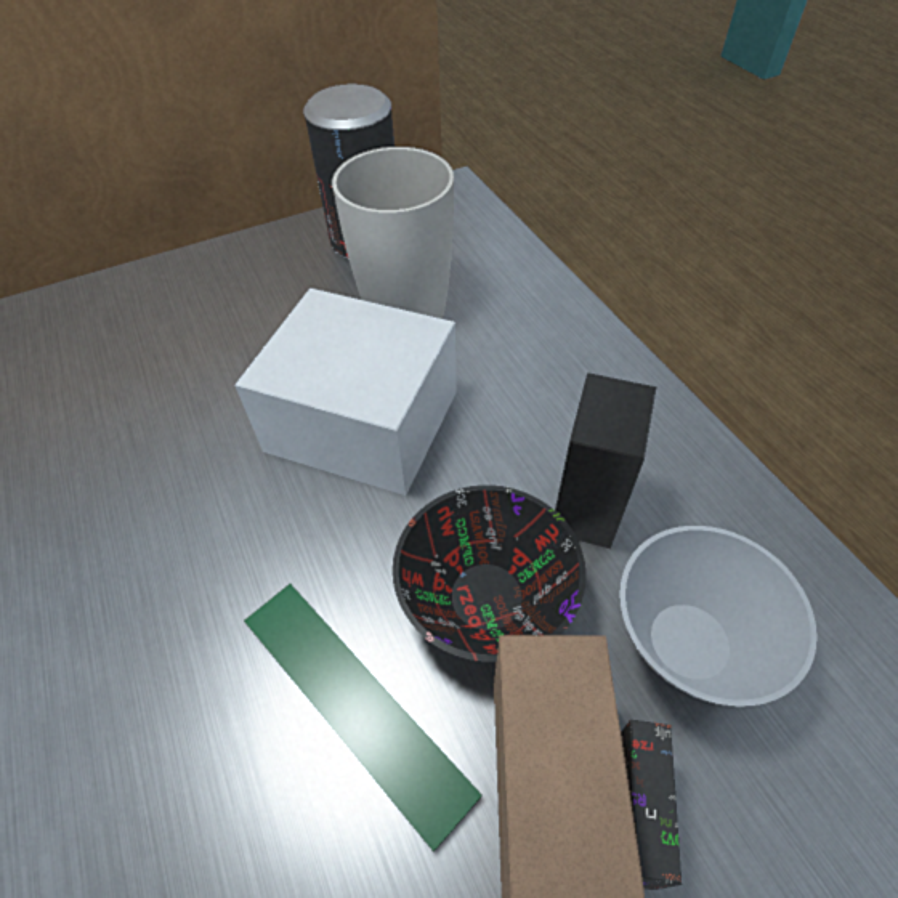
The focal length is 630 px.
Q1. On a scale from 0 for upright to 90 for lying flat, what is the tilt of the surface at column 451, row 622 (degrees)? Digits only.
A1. 39

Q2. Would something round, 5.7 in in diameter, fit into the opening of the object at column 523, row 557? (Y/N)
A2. N

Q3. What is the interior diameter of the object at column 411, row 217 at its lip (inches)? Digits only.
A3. 3.0

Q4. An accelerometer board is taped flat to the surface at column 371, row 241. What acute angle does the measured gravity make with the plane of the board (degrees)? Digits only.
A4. 2

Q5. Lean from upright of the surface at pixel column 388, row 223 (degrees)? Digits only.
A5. 1

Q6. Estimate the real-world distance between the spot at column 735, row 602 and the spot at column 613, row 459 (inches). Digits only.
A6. 4.3

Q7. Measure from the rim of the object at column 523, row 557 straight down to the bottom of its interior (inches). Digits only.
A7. 1.5

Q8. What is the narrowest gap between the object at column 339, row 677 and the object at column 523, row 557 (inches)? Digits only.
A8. 1.5

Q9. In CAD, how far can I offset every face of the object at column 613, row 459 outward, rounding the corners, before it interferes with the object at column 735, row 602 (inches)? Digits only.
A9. 0.8

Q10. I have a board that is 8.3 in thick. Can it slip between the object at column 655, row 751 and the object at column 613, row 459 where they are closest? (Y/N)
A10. N

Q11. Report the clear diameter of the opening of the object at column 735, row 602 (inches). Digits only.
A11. 3.4

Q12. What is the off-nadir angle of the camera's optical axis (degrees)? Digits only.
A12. 37

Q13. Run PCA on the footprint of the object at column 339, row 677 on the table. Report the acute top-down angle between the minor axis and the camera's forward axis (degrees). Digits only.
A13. 45

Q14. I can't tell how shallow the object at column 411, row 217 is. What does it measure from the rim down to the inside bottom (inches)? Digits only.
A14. 4.4

